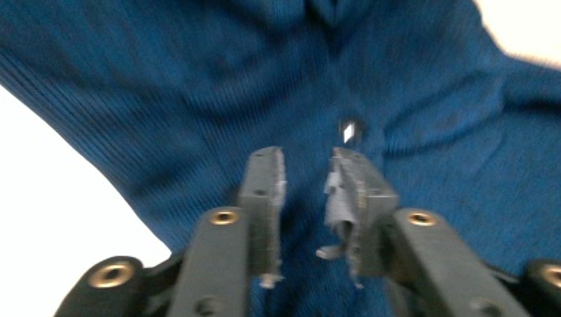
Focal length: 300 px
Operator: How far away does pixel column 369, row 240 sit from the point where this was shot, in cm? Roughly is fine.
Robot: 7 cm
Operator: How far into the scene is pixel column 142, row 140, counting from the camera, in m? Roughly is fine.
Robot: 0.13 m
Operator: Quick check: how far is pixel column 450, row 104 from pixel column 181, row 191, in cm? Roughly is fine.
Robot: 17 cm
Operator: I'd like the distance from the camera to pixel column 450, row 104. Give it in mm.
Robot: 186 mm
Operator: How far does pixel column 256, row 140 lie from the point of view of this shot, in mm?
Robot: 153 mm
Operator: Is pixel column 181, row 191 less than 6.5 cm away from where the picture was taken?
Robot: no
